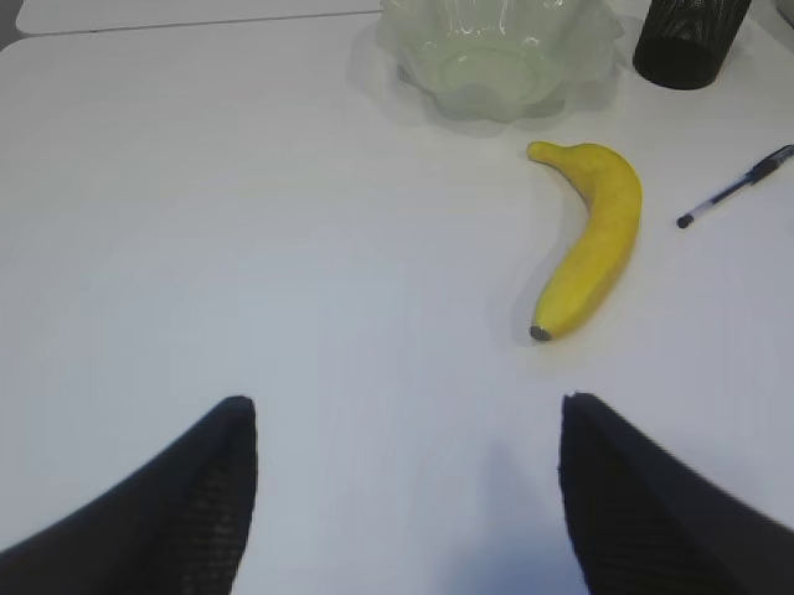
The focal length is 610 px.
**Question:** whats the distance to the banana located at (591, 243) from the gripper fingers
**Answer:** Around 32.3 centimeters to the banana located at (591, 243).

